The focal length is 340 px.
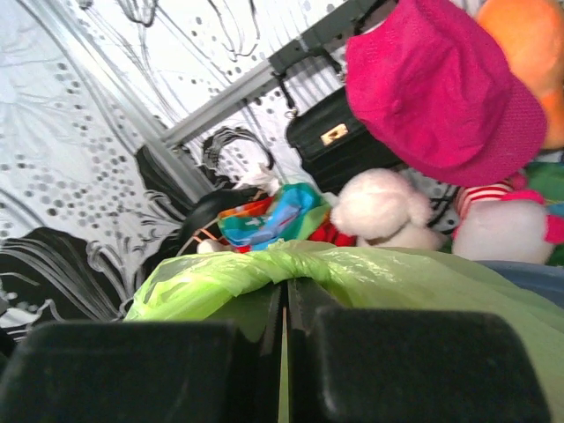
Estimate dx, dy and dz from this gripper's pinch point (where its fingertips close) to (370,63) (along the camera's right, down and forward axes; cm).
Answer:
(9.7, -18.9, 22.9)

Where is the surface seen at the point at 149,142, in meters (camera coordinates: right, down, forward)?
(-0.308, -0.170, 0.783)

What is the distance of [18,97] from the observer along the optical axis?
60.7 centimetres

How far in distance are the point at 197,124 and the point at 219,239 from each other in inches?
9.58

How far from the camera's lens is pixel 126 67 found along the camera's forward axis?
2.310ft

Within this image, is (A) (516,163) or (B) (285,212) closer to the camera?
(A) (516,163)

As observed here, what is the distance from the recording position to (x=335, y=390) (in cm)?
3.0

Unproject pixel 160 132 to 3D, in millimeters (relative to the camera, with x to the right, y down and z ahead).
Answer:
(-278, -190, 773)

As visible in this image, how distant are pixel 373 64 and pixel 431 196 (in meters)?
0.302

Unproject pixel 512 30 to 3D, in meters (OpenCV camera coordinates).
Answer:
(0.236, -0.192, 0.349)

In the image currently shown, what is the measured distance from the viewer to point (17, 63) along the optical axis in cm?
61.5

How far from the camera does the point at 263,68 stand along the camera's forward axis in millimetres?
561

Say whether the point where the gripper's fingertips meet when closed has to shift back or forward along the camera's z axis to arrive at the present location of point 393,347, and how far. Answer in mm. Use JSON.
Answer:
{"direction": "back", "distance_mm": 117}

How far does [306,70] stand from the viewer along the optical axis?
20.82 inches

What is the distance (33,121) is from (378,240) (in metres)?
0.645

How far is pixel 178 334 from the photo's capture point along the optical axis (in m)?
0.034

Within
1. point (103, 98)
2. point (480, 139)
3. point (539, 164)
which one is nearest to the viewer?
point (480, 139)

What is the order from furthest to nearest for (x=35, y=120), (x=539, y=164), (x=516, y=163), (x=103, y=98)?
(x=103, y=98) → (x=35, y=120) → (x=539, y=164) → (x=516, y=163)

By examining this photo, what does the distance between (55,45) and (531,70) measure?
0.801 m

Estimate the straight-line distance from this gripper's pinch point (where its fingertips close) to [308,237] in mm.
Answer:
479

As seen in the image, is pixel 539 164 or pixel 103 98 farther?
pixel 103 98

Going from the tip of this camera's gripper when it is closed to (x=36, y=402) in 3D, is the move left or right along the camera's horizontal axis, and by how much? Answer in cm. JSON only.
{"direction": "left", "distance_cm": 2.2}

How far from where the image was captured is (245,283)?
0.341 feet

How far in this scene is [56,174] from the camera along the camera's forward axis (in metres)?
0.631

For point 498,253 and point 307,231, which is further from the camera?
point 307,231

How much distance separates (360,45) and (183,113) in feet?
1.476

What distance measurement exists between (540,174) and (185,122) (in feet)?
2.057
